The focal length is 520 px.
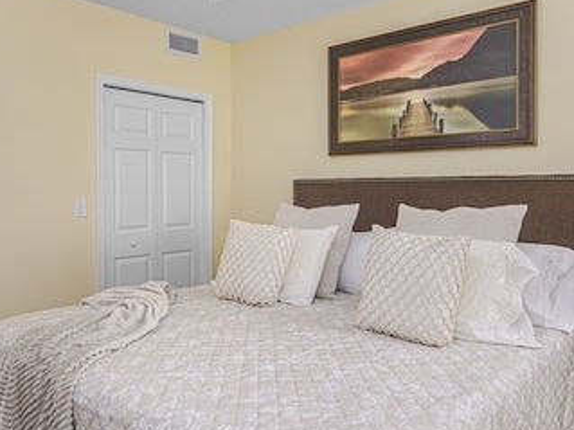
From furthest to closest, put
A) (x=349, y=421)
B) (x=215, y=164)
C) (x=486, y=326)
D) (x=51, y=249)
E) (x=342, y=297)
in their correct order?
(x=215, y=164) → (x=51, y=249) → (x=342, y=297) → (x=486, y=326) → (x=349, y=421)

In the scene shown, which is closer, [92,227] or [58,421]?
[58,421]

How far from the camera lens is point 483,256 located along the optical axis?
2160mm

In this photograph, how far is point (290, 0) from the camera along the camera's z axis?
345cm

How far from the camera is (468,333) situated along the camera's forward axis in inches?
79.5

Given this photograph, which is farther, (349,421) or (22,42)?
(22,42)

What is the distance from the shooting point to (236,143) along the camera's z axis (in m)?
4.50

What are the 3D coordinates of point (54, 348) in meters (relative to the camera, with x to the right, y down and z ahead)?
(-0.83, 0.48, 1.91)

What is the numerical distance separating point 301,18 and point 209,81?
3.20 feet

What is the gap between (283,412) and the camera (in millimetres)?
1374

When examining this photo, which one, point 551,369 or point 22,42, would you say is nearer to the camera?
point 551,369

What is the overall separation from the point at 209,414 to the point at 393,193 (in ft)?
7.12

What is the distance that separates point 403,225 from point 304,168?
4.40ft

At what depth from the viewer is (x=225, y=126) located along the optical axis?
4499 mm

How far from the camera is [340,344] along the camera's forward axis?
6.48 ft

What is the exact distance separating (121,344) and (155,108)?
251 centimetres

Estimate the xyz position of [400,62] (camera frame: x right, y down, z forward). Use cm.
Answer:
(75, -100, 333)

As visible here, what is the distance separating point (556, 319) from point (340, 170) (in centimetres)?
192

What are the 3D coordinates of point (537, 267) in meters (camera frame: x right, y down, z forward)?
(1.14, 0.24, 2.29)

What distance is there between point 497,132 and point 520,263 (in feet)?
3.36

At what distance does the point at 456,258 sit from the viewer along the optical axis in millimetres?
2051

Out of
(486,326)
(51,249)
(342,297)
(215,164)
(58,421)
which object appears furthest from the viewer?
(215,164)

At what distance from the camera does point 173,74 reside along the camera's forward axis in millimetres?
4087
